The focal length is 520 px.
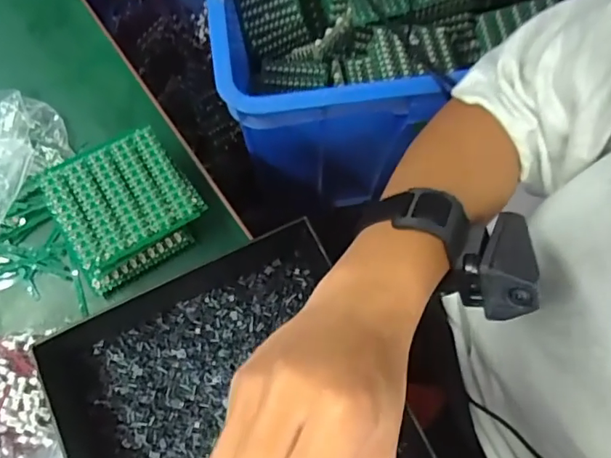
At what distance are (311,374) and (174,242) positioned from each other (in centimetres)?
23.0

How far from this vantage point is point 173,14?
96.3 cm

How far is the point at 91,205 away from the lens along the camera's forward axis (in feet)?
1.24

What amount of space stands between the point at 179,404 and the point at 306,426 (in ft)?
0.59

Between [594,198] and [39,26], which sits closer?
[594,198]

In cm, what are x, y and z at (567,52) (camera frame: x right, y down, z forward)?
(15.2, -10.2, 30.0)

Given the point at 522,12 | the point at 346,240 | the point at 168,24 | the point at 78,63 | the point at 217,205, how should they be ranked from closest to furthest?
the point at 217,205
the point at 78,63
the point at 522,12
the point at 346,240
the point at 168,24

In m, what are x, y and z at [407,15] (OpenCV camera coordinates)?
(0.116, -0.242, 0.590)

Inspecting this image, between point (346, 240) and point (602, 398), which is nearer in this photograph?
point (602, 398)

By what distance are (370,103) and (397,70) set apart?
0.266ft

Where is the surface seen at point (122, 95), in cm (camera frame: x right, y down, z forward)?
(-15.6, -11.4, 44.6)

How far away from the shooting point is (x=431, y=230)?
0.28 metres

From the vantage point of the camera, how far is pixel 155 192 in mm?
383

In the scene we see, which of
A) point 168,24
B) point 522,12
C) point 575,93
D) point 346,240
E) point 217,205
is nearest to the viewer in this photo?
point 575,93

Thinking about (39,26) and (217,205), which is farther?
(39,26)

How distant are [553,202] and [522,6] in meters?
0.35

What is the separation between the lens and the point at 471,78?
35.5 centimetres

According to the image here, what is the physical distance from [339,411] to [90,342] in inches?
8.86

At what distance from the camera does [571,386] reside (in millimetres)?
373

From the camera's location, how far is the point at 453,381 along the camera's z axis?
0.57 metres

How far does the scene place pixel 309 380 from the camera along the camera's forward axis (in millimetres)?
197

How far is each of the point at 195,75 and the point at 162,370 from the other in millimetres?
640

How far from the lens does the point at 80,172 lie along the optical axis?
1.253ft
